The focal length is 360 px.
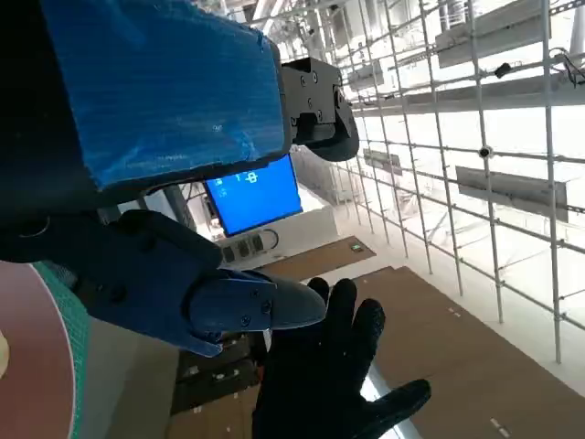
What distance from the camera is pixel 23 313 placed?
0.944 feet

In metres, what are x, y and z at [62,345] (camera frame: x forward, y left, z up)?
(0.300, 0.194, -0.104)

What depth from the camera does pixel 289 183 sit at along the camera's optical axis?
142.3 cm

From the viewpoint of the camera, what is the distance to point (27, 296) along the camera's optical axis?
28.7cm

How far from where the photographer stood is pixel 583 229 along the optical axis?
2.250 meters

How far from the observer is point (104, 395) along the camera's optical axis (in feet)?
5.721

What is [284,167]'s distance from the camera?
4.578ft

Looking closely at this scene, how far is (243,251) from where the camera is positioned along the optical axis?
471.2 cm

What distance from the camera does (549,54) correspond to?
1.991m

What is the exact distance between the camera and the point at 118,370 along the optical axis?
195.7 cm

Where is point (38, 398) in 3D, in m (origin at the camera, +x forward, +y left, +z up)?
(0.279, 0.199, -0.139)

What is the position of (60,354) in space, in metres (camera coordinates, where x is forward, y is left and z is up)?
(0.297, 0.193, -0.111)
